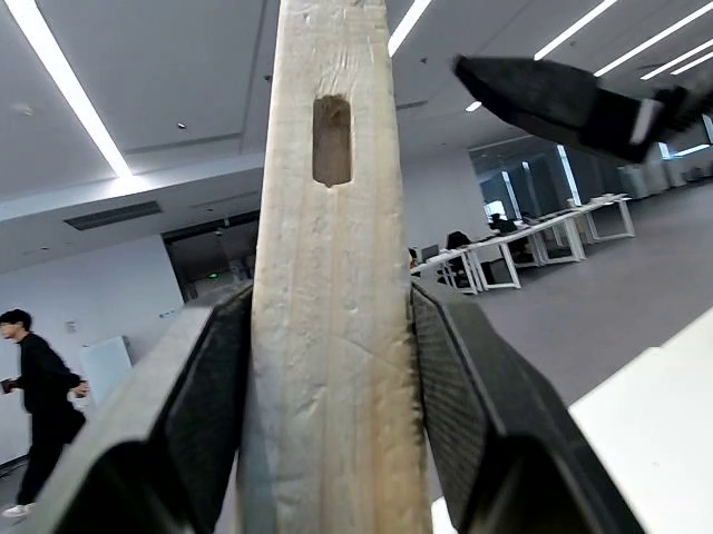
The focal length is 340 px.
Prompt: Estimate depth: the pale wooden stool leg located at column 333, row 224. A rough figure will do.
Response: 88 mm

Prompt: Estimate depth: the spot at pixel column 207, row 505. A rough figure will do.
Response: 64 mm

Prompt: Estimate depth: the spot at pixel column 306, row 363. A rough figure will do.
Response: 77 mm

Prompt: Estimate depth: the spot at pixel column 334, row 92. A rough figure will do.
Response: 100 mm

Prompt: Estimate depth: the spot at pixel column 302, row 169. A rough figure will do.
Response: 92 mm

Prompt: Estimate depth: the spot at pixel column 547, row 83. A rough figure will do.
Response: 182 mm

Prompt: depth of the spot at pixel column 396, row 402
A rough figure will do.
Response: 77 mm

Prompt: Quick check: how far is the pale wooden stool leg located at column 333, row 224 from the spot at pixel column 396, row 402? A rough figure will do.
Response: 46 mm

